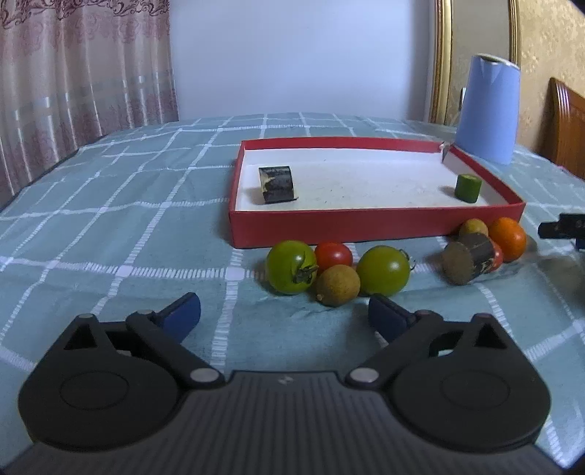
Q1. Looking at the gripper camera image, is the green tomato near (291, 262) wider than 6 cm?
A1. No

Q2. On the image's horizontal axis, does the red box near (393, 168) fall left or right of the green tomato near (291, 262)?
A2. Right

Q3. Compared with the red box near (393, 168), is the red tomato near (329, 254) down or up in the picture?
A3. Down

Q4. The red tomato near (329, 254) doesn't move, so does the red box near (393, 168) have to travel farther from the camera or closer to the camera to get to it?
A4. Closer

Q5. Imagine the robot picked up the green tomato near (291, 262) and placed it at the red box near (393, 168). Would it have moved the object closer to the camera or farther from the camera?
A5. Farther

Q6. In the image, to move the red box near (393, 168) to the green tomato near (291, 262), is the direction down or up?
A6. Down

